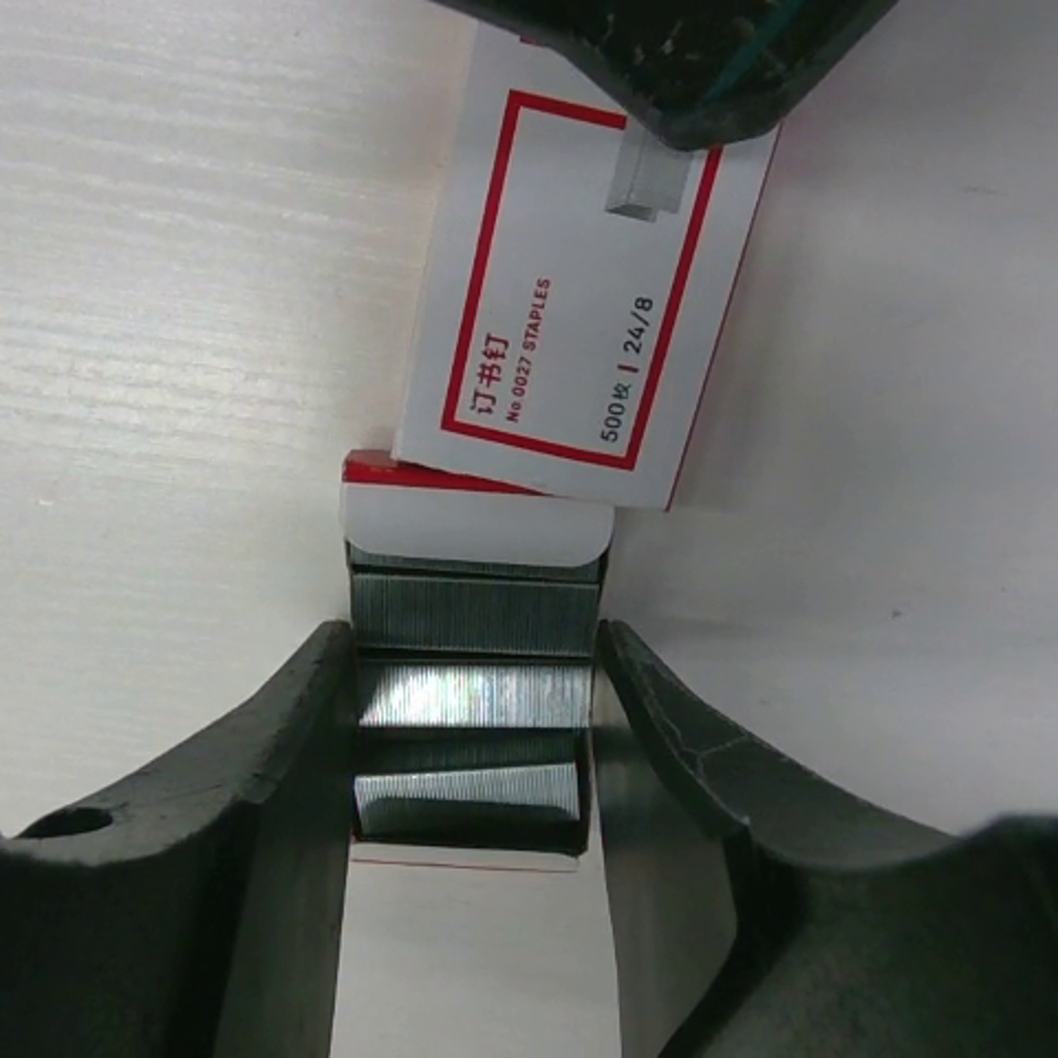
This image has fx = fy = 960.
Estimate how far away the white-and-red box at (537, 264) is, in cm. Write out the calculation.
Physical size ≈ 3.8 cm
Opposite edges: (432, 240), (726, 308)
Size in pixels = sqrt((726 - 432)^2 + (308 - 240)^2) = 302 px
Distance from the camera = focal length * physical size / size in pixels = 960 * 3.8 / 302 = 12.1 cm
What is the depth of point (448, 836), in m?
0.15
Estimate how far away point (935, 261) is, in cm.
13.0
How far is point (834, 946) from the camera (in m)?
0.05
